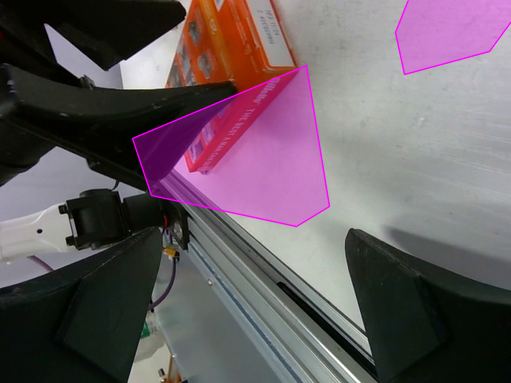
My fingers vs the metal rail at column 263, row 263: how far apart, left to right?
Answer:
13 mm to the right
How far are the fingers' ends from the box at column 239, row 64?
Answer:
~105 mm
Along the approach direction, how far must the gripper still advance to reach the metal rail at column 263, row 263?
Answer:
~66 mm
